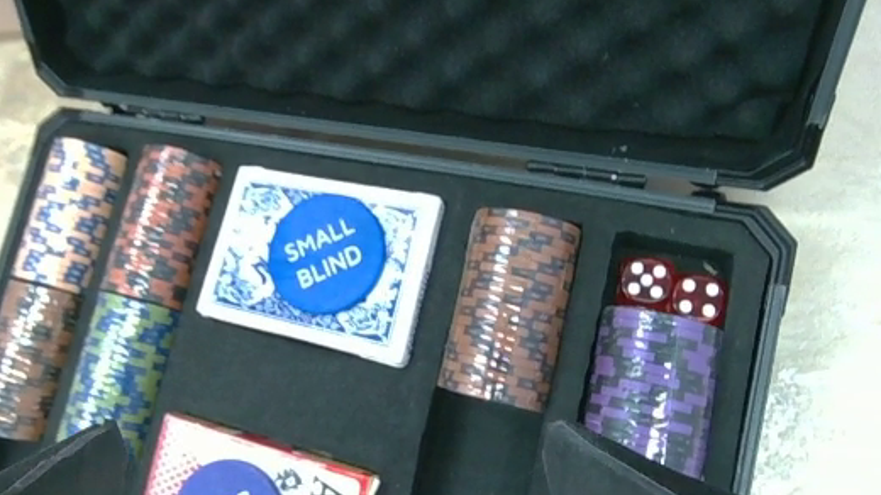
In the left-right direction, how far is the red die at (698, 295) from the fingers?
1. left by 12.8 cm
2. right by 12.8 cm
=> 2. right by 12.8 cm
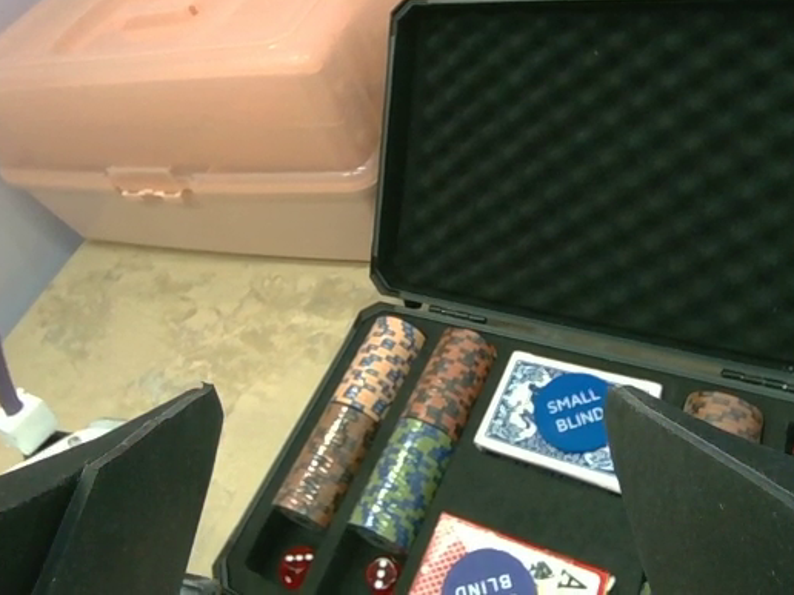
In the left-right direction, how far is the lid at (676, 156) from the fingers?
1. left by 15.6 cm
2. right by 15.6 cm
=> 2. right by 15.6 cm
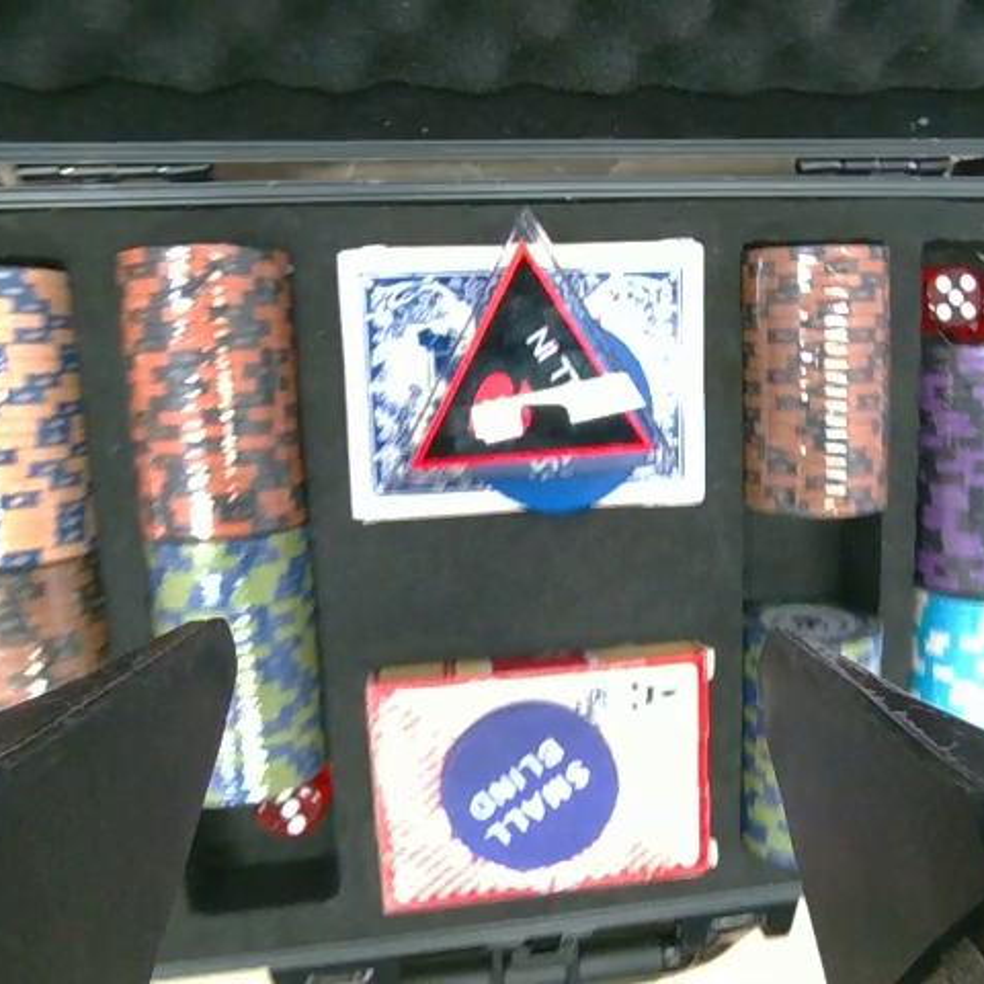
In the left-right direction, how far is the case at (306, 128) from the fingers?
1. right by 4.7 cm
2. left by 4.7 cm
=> 2. left by 4.7 cm
